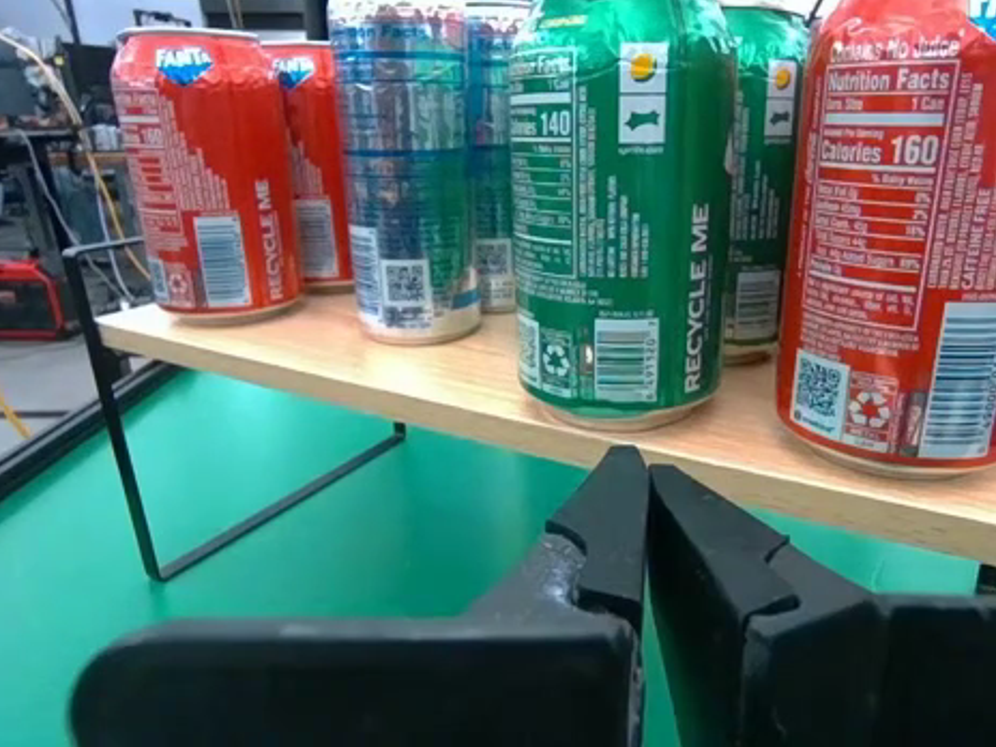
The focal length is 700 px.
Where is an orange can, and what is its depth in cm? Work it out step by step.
Pixel: (301, 59)
Endpoints: (296, 40), (338, 288)
Apparent size = √((338 - 296)² + (288 - 40)²) = 252 px
Actual size ≈ 12.3 cm
Distance from the camera = focal length · actual size / apparent size = 700 · 12.3 / 252 = 34.2 cm
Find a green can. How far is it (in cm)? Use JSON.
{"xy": [769, 31], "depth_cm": 23.0}
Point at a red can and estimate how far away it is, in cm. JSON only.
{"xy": [960, 61], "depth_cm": 14.2}
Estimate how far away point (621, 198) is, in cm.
18.4
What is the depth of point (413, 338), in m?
0.294
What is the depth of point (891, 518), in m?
0.179
